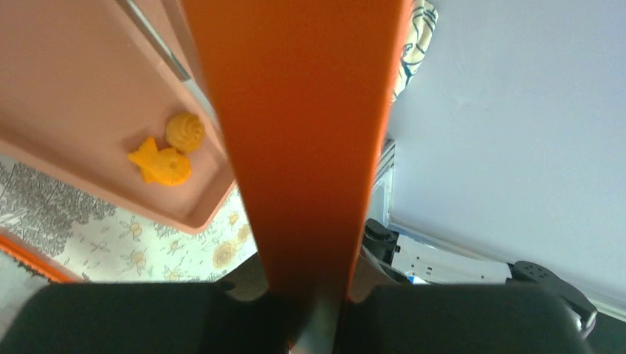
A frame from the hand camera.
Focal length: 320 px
What's the minimum gripper opening that fits around the swirl seen at <185, 127>?

4 centimetres

Which is closer to where the photo was taken from, the tray seen at <94, 92> or the swirl seen at <185, 127>?

The tray

